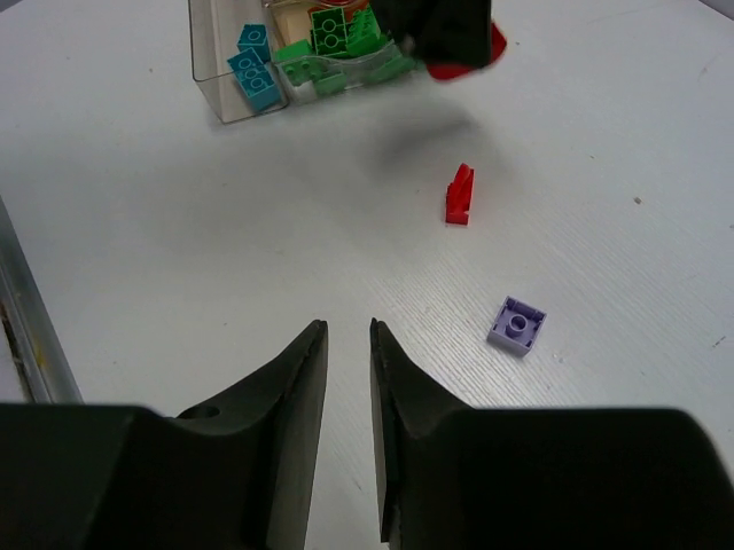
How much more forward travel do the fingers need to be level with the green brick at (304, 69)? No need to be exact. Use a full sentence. Projected onto the approach axis, the distance from the fingertips to the green brick at (304, 69) comes to 34 cm.
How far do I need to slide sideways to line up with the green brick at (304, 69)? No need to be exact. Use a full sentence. Seen from the wrist camera, the green brick at (304, 69) is offset from the fingertips by 6 cm left.
